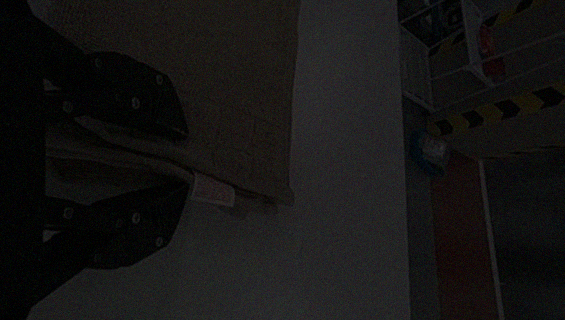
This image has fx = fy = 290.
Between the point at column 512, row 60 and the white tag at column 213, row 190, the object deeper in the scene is the point at column 512, row 60.
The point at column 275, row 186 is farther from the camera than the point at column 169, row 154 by 0.050 m.
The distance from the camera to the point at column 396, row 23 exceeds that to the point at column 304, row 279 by 0.188 m.
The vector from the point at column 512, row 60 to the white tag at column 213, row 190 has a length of 2.182 m.
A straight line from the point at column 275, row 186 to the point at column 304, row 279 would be 0.087 m long.
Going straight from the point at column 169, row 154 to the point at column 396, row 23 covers 0.404 m.
